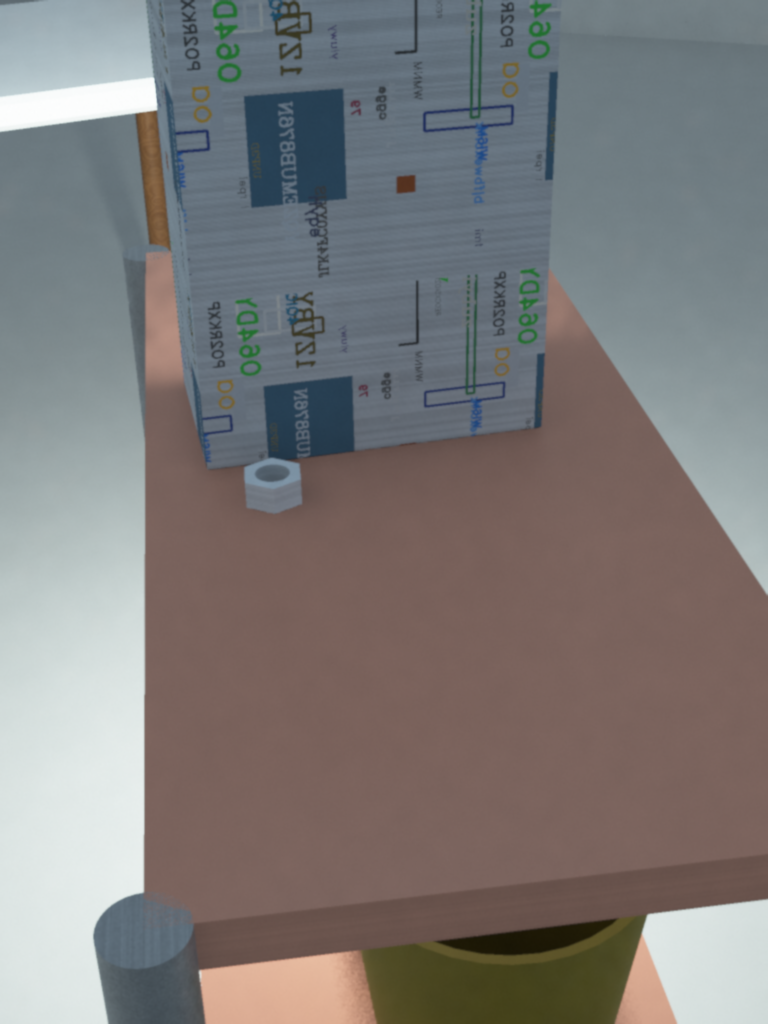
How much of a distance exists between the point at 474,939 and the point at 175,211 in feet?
0.836

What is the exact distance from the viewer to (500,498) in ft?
1.338

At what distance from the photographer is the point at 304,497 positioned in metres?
0.410

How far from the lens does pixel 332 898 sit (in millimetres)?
277

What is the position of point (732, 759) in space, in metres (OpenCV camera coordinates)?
(0.077, 0.055, 0.310)

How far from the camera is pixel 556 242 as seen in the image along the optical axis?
222.2cm

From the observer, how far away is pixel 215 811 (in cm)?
29.8

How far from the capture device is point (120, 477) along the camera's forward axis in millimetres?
1601

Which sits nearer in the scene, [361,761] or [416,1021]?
[361,761]

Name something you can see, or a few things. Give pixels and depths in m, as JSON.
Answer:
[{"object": "nut", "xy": [273, 485], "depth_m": 0.399}]

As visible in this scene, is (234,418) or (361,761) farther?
(234,418)

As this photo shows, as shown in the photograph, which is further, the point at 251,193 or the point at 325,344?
the point at 325,344

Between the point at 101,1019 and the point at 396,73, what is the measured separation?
771 millimetres

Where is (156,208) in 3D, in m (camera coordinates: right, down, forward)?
(-0.289, -0.386, 1.783)

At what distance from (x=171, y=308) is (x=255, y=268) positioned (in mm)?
145

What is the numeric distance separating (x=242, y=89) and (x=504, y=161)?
0.253ft

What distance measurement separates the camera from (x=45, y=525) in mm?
1514

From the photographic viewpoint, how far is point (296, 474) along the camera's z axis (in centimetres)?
40.5
